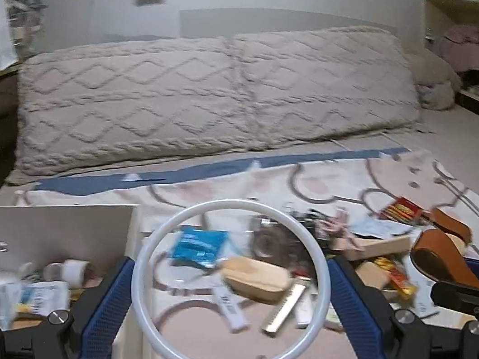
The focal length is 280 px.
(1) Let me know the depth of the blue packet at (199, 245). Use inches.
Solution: 14.5 inches
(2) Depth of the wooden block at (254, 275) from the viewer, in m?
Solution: 0.322 meters
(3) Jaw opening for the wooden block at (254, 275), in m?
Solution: 0.048 meters
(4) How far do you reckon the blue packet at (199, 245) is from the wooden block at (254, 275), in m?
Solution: 0.089 meters
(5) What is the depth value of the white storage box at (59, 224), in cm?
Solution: 29.7 centimeters
